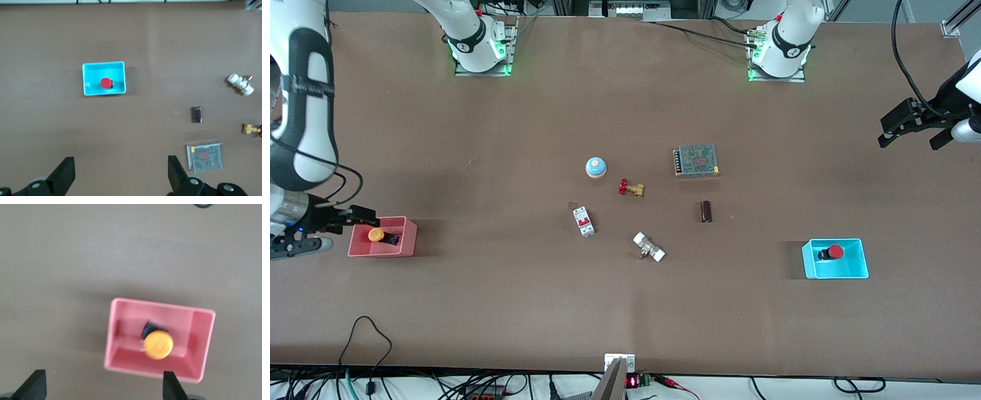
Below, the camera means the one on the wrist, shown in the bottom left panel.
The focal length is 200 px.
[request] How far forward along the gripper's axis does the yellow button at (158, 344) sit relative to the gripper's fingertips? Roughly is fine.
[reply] 4 in.
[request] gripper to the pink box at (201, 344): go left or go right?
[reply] Right.
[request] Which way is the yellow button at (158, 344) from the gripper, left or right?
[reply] Right.
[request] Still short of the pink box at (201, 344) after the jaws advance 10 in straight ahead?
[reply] No.
